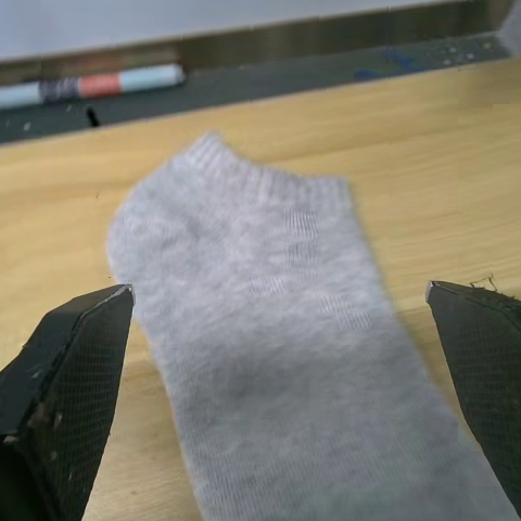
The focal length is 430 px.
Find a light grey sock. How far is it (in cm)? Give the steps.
Pixel: (271, 357)
Opposite edges: (176, 422), (395, 311)
Size in the image = √((395 - 176)² + (422 - 311)²) = 246 px
Physical size ≈ 8.2 cm
Depth = focal length · physical size / size in the image = 430 · 8.2 / 246 = 14.3 cm
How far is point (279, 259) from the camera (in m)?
0.16
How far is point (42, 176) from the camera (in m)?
0.18
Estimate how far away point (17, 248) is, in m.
0.17
